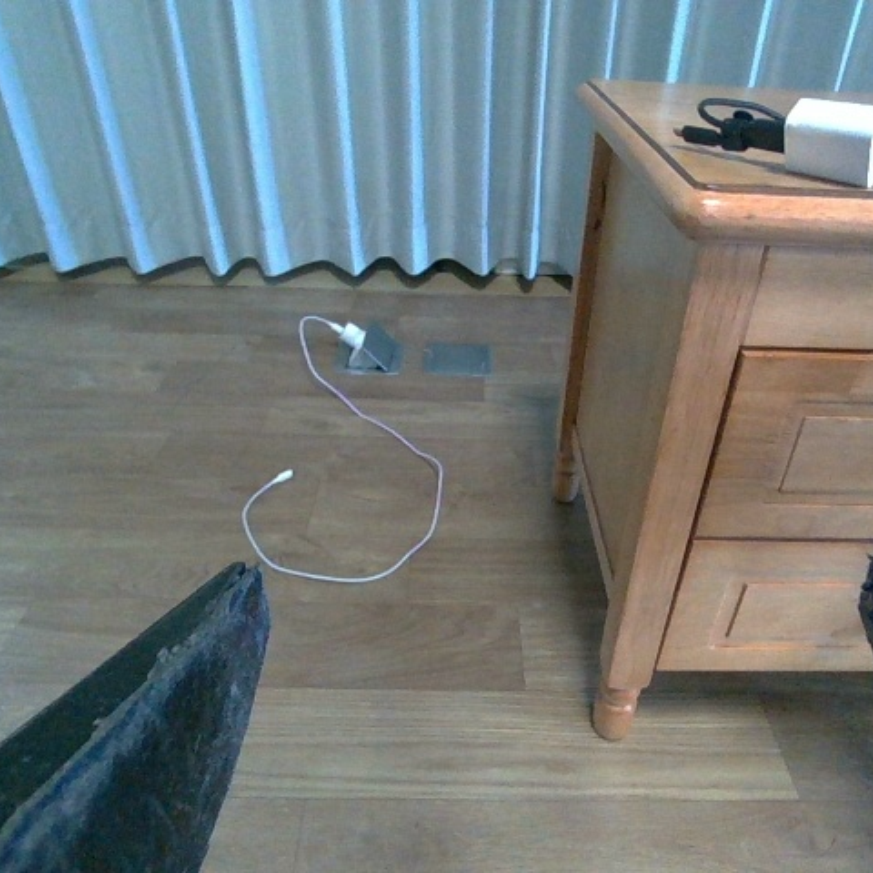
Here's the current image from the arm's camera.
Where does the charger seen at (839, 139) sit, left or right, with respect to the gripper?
right
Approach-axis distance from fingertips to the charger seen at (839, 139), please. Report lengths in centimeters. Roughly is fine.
32 cm
